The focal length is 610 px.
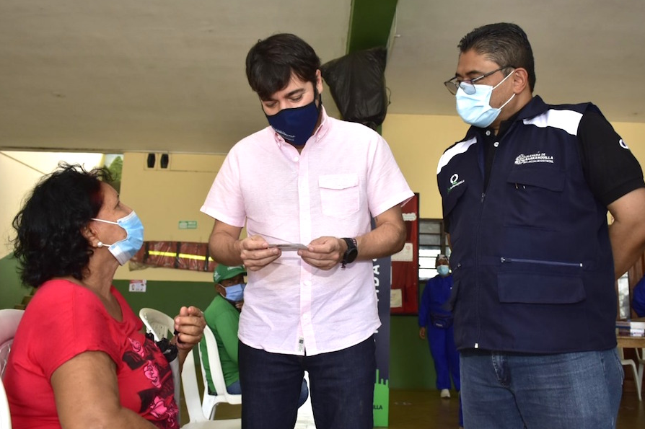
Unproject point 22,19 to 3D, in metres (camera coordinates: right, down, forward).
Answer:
(-2.72, -1.77, 5.56)

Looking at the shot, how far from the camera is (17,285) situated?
1115 centimetres

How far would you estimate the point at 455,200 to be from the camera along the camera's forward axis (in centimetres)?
180

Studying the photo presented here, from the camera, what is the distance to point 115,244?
1697 mm

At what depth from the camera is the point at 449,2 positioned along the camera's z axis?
512 centimetres

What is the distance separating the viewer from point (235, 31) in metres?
5.72

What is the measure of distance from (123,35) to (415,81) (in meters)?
3.17

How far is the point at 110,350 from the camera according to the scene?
4.60 ft

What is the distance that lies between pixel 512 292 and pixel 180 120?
7.42 meters

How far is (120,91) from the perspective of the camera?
7.27m

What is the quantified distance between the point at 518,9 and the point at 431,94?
84.8 inches

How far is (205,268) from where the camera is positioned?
980cm

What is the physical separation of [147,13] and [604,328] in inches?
196

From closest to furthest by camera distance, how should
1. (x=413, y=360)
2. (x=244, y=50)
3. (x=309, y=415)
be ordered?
(x=309, y=415), (x=244, y=50), (x=413, y=360)

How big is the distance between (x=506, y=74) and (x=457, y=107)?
187 mm

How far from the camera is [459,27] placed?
5554 millimetres

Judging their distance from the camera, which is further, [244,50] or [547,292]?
[244,50]

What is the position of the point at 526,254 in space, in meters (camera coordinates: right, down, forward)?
(0.52, 0.10, 1.53)

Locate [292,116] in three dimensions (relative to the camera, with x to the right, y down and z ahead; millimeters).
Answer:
(-89, -293, 1811)

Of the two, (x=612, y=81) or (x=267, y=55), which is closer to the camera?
(x=267, y=55)

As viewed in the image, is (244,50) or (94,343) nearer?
(94,343)

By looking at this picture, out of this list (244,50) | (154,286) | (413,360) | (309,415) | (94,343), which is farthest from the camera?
(154,286)

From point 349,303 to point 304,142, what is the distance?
51cm
